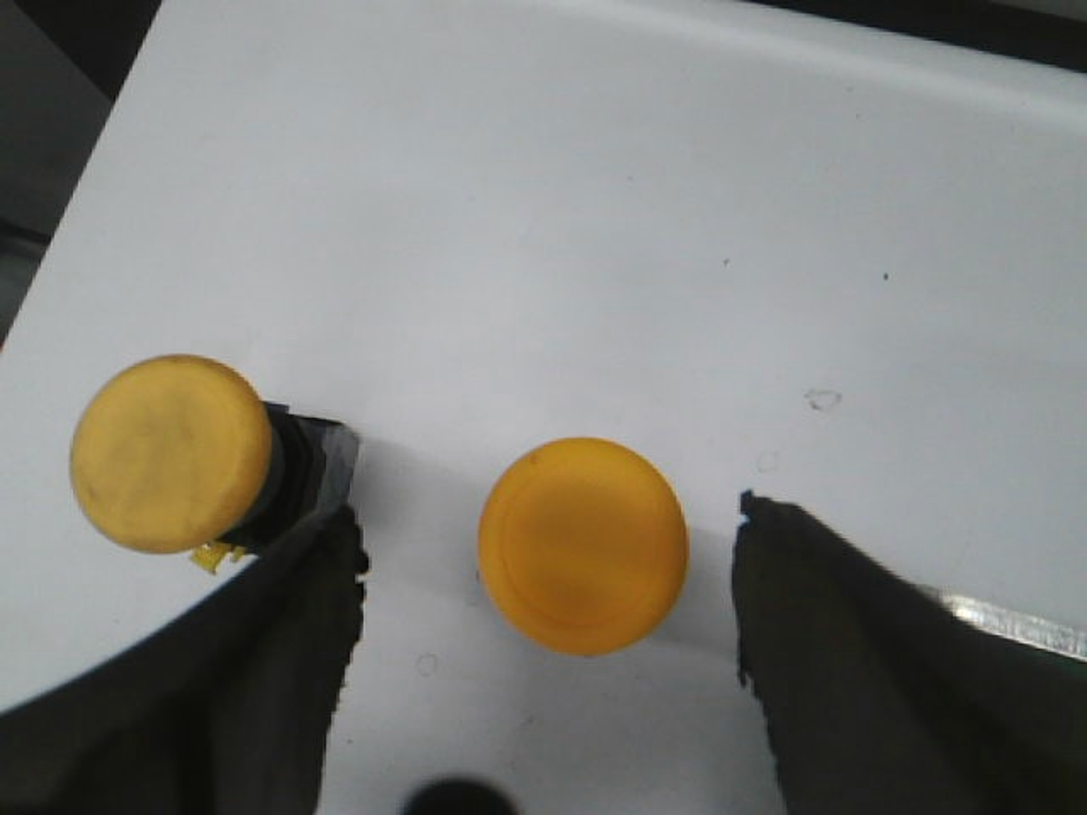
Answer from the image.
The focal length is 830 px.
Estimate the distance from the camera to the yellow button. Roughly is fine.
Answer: about 150 millimeters
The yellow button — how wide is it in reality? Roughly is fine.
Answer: about 38 millimeters
